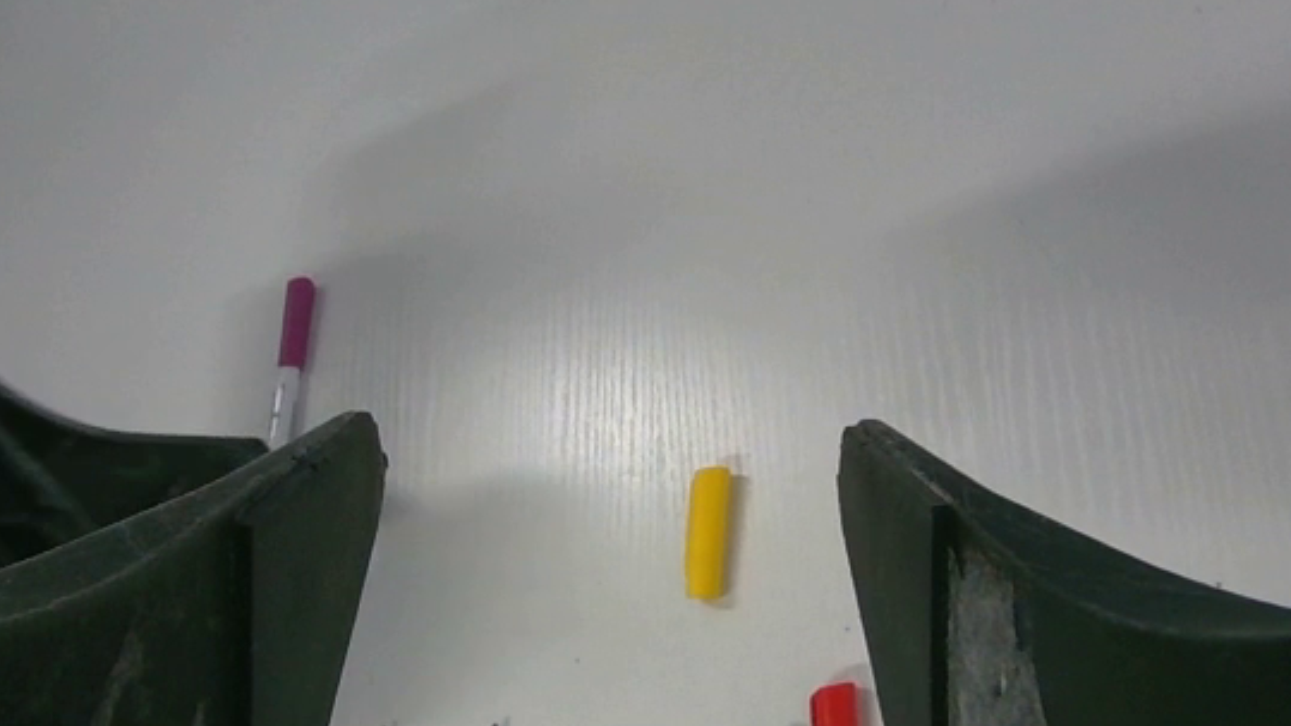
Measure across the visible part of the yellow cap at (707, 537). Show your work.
Physical span ≈ 4.0 cm
Endpoints: (703, 597), (712, 468)
Span in the image = √((712 − 703)² + (597 − 468)²) = 129 px
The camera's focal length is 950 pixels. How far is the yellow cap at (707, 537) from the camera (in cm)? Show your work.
Depth = focal length × physical span / span in the image = 950 × 4.0 / 129 = 29.5 cm
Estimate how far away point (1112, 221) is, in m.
0.27
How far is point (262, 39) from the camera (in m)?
0.52
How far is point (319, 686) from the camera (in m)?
0.12
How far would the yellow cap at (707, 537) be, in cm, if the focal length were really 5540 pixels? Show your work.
Depth = focal length × physical span / span in the image = 5540 × 4.0 / 129 = 171.8 cm
